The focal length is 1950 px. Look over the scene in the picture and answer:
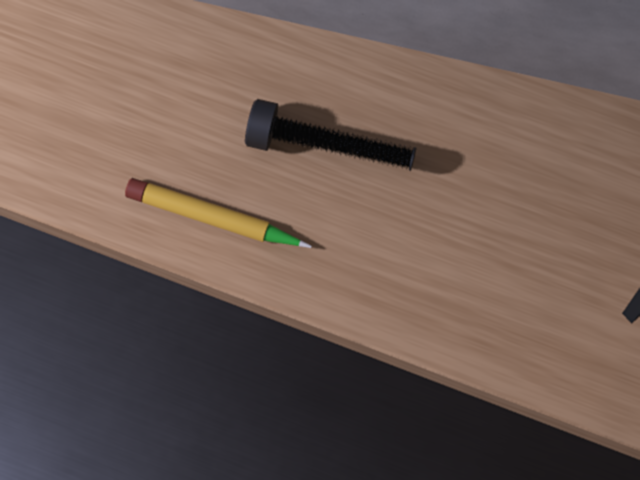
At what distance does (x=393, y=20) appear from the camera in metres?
1.190

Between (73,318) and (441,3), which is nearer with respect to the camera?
(441,3)

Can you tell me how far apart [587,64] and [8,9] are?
367 millimetres

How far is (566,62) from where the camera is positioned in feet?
3.899

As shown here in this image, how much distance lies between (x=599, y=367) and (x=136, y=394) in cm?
91.2

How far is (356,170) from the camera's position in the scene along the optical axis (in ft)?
3.969

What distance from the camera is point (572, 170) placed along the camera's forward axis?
1209 mm

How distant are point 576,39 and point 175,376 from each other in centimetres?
95.5

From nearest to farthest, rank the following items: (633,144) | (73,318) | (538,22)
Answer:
(538,22) < (633,144) < (73,318)

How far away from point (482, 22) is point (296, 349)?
907mm

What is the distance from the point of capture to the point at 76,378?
201.7 centimetres

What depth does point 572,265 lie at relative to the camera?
1.194 metres

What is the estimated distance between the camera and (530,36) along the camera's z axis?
116.2 cm

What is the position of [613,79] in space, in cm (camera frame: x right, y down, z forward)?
(18.1, -9.9, 119.7)

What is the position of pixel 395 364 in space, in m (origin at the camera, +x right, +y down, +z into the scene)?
(0.047, 0.077, 1.202)

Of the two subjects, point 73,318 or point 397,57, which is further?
point 73,318

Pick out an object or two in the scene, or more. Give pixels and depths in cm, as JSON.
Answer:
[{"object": "bolt", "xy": [307, 136], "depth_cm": 119.5}]

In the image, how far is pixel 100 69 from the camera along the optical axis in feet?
4.026
